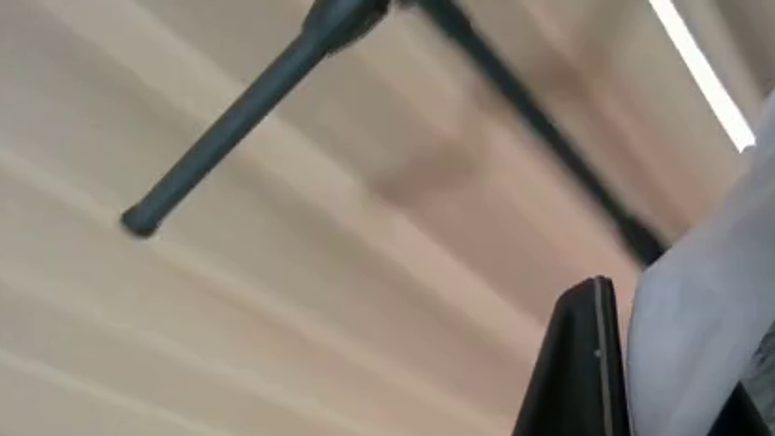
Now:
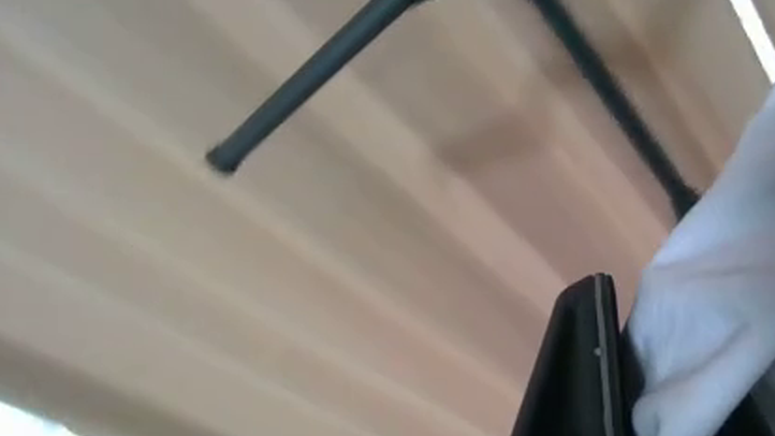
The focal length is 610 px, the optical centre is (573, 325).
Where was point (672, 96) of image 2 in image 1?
[609, 115]
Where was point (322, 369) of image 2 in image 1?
[276, 416]
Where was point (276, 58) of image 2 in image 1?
[193, 106]
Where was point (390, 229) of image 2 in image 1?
[333, 269]
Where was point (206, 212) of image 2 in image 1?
[135, 268]
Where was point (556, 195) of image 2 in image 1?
[502, 221]
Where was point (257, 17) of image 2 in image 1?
[169, 66]
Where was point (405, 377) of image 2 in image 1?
[364, 415]
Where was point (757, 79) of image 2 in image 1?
[691, 93]
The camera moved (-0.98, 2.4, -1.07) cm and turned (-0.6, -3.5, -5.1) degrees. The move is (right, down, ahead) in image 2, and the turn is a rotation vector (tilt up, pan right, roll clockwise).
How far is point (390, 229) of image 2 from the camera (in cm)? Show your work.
Match in image 1: (333, 269)
Lens distortion: small
Without the rotation = (333, 269) rotated by (0.6, 3.5, 5.1) degrees = (381, 245)
Disparity in y = 245 − 229 = 16 px
Pixels from centre = 245 − 325 = -80 px
Depth = (focal length × move down − pixels from centre × move ahead) / disparity = (610 × 2.4 − (-80) × (-1.07)) / 16 = (1464 − 85.6) / 16 = 1378.4 / 16 = 86.2 cm
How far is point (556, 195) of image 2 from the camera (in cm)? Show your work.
Match in image 1: (502, 221)
Lens distortion: small
Without the rotation = (502, 221) rotated by (0.6, 3.5, 5.1) degrees = (549, 211)
Disparity in y = 211 − 195 = 16 px
Pixels from centre = 211 − 325 = -114 px
Depth = (focal length × move down − pixels from centre × move ahead) / disparity = (610 × 2.4 − (-114) × (-1.07)) / 16 = (1464 − 121.98) / 16 = 1342.02 / 16 = 83.9 cm
